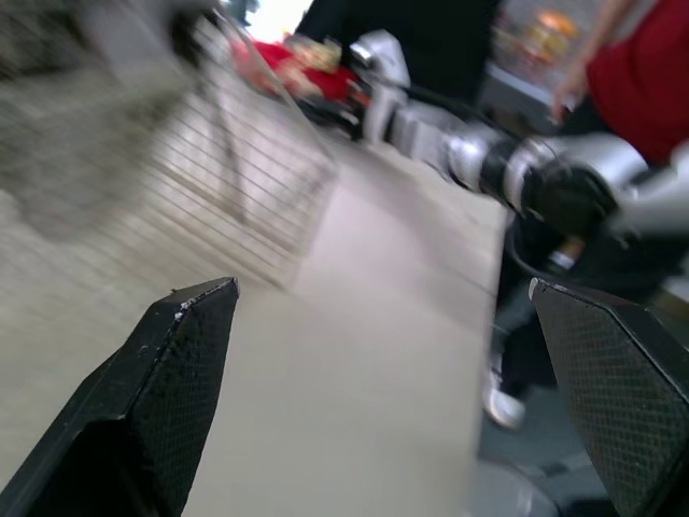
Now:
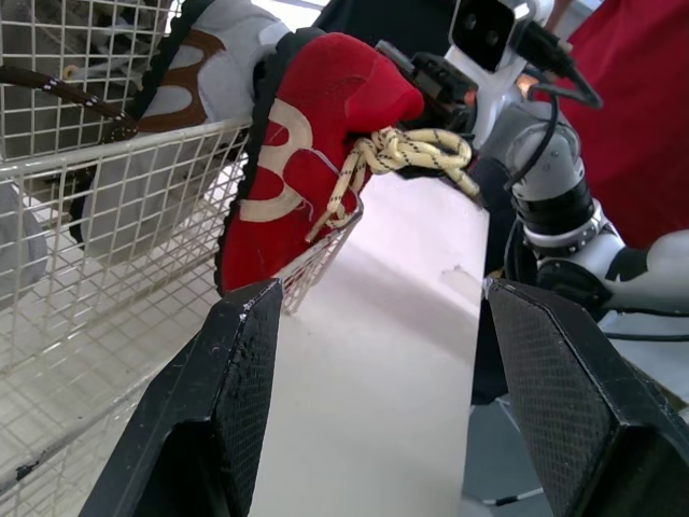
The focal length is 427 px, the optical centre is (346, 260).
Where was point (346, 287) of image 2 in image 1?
[340, 252]
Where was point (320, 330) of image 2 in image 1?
[309, 299]
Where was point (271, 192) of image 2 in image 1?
moved
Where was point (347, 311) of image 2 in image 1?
[341, 277]
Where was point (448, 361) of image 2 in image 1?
[458, 320]
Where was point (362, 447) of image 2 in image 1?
[354, 419]
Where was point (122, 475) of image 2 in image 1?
on the gripper
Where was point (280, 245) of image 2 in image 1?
moved
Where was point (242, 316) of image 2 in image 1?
on the gripper
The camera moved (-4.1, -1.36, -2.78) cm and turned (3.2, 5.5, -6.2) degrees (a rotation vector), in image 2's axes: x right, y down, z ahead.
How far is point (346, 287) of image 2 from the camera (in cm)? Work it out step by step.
In image 1: (340, 252)
Lens distortion: small
Corrected for the turn = (340, 252) rotated by (-3.2, -5.5, 6.2) degrees = (298, 273)
Shift in x = 298 - 346 = -48 px
Pixels from centre = 298 - 346 = -48 px
Depth = (focal length * move right - pixels from centre * move ahead) / shift = (427 * (-4.1) - (-48) * (-2.78)) / (-48) = (-1750.7 - 133.44) / (-48) = -1884.14 / (-48) = 39.3 cm
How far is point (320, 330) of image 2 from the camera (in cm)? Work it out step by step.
In image 1: (309, 299)
Lens distortion: small
Corrected for the turn = (309, 299) rotated by (-3.2, -5.5, 6.2) degrees = (262, 317)
Shift in x = 262 - 320 = -58 px
Pixels from centre = 262 - 346 = -84 px
Depth = (focal length * move right - pixels from centre * move ahead) / shift = (427 * (-4.1) - (-84) * (-2.78)) / (-58) = (-1750.7 - 233.52) / (-58) = -1984.22 / (-58) = 34.2 cm
